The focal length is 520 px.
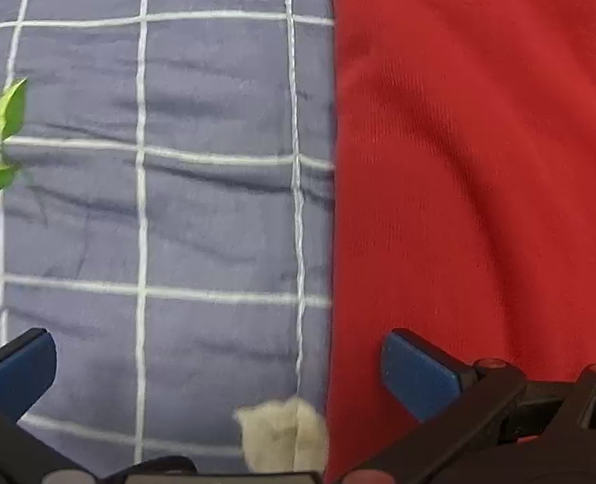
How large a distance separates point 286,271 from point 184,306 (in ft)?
0.150

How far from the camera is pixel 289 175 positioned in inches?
8.63

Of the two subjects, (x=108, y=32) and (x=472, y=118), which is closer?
(x=472, y=118)

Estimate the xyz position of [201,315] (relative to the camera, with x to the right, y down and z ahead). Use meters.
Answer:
(-0.040, 0.031, 0.213)

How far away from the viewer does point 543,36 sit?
0.179 metres

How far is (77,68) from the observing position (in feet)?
0.705

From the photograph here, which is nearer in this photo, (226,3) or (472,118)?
(472,118)

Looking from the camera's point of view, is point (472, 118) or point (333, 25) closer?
point (472, 118)

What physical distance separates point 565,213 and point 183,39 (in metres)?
0.181

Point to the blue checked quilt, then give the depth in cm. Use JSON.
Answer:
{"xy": [8, 78], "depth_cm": 21.3}

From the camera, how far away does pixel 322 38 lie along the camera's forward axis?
8.80 inches

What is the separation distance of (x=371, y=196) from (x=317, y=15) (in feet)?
0.310

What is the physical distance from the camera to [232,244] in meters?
0.216

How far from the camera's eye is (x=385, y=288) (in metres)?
0.190

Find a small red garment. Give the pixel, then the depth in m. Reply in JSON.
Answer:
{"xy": [512, 147], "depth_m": 0.180}

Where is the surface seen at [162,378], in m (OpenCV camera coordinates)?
(-0.057, 0.059, 0.210)

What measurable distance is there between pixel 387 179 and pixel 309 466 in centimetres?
12.5

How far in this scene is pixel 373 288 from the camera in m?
0.191

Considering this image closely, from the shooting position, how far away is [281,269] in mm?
217
